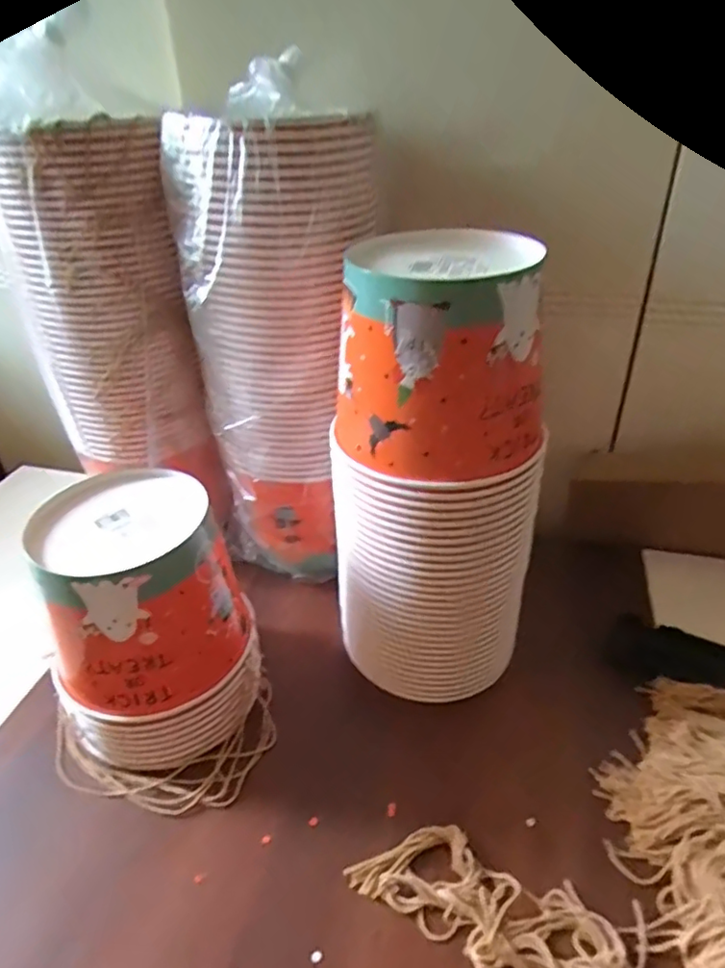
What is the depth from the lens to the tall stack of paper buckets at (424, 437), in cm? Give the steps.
Opposite edges: (436, 229), (436, 703)
Actual size across the view ≈ 37.7 cm
Size in pixels = 703 - 229 = 474 px
Focal length ≈ 610 px
Depth = focal length * actual size / size in pixels = 610 * 37.7 / 474 = 48.5 cm
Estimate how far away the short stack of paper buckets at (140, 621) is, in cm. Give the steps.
Opposite edges: (90, 478), (194, 760)
Actual size across the view ≈ 24.2 cm
Size in pixels = sqrt((194 - 90)^2 + (760 - 478)^2) = 301 px
Depth = focal length * actual size / size in pixels = 610 * 24.2 / 301 = 49.0 cm
